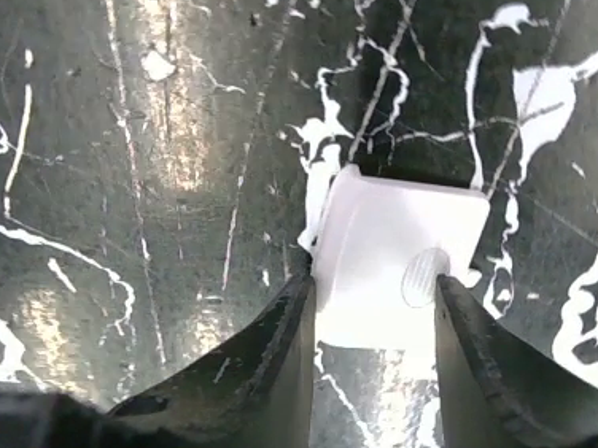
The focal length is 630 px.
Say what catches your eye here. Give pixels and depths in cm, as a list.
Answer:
- small white square cover [396,253]: 14.8 cm

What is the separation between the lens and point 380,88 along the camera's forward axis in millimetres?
128

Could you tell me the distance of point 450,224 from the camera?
0.465 ft

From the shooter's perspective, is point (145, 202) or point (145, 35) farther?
point (145, 202)

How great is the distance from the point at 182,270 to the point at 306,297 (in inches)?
1.76

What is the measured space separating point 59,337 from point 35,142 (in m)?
0.060

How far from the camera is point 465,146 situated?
0.132 meters

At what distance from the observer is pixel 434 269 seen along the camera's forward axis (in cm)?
15.0

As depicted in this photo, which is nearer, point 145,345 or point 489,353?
point 489,353

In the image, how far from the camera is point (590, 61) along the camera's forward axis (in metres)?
0.118

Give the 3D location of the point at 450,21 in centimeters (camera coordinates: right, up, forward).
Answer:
(3.0, 4.0, 11.8)

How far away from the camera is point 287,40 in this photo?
0.411 ft

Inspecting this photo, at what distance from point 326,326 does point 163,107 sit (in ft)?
0.222

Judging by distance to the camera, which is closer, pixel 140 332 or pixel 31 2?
pixel 31 2

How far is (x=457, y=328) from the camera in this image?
10.6cm

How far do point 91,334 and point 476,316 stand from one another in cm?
11.1

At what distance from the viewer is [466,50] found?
0.396 ft

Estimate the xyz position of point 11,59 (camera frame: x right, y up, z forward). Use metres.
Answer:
(-0.059, 0.034, 0.136)
